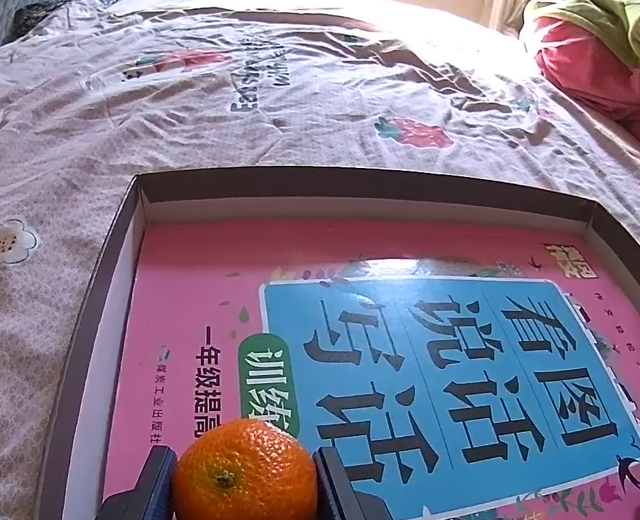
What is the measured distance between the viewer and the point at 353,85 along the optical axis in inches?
16.87

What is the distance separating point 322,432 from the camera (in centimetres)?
13.7

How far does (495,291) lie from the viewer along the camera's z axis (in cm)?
20.9

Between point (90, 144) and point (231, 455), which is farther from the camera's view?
point (90, 144)

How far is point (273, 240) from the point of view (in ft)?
0.708

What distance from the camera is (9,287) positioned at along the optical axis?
0.164 meters

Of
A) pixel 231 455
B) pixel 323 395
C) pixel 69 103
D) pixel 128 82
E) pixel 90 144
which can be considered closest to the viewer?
pixel 231 455

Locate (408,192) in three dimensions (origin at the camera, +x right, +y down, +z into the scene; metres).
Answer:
(0.051, -0.039, 0.241)

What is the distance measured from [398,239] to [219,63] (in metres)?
0.323

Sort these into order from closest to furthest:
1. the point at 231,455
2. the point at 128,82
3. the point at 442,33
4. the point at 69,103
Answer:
the point at 231,455 < the point at 69,103 < the point at 128,82 < the point at 442,33

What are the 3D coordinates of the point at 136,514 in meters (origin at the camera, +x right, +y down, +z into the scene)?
(-0.036, 0.050, 0.068)

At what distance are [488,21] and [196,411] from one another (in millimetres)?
3088

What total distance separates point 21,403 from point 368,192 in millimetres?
198

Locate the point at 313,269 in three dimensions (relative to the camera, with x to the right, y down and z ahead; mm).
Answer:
(-3, 5, 203)

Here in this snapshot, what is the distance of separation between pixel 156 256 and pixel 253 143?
0.454ft

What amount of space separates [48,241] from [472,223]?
241mm

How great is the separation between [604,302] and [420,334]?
0.454 ft

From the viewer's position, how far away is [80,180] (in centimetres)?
23.3

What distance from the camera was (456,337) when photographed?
0.588 ft

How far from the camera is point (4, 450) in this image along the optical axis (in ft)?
0.360

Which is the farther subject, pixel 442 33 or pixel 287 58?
pixel 442 33

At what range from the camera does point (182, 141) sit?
29.2 cm

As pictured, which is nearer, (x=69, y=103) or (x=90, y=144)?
(x=90, y=144)
